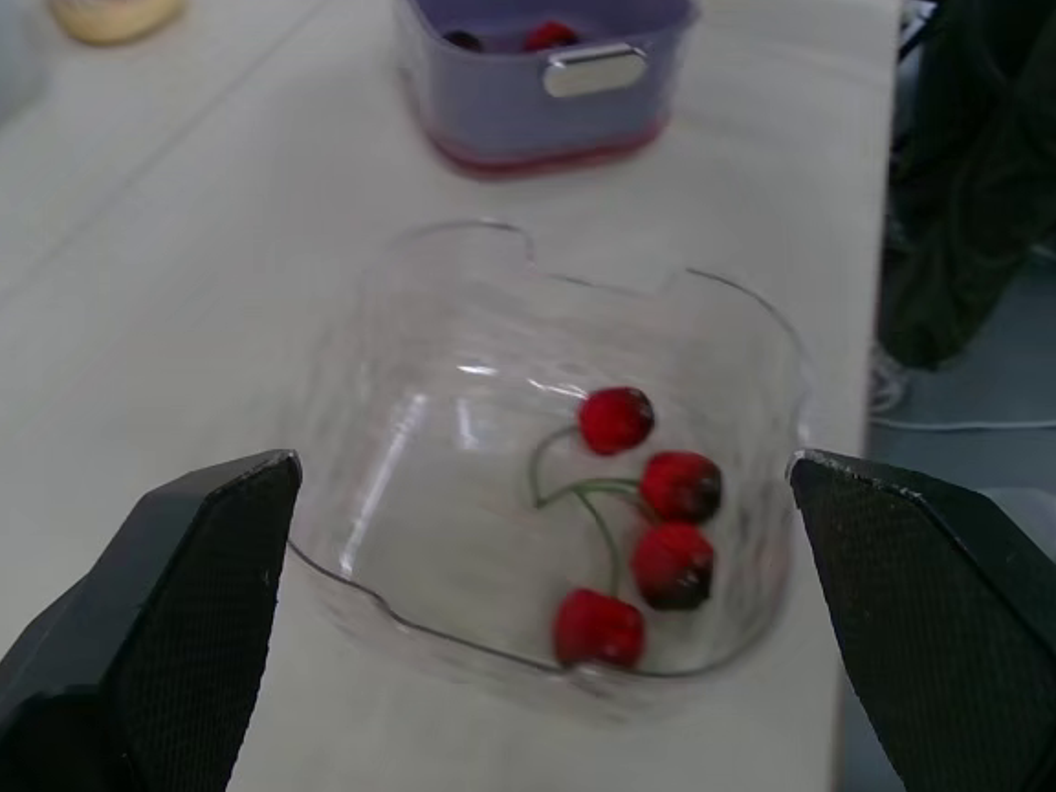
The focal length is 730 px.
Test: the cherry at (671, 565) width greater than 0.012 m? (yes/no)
Yes
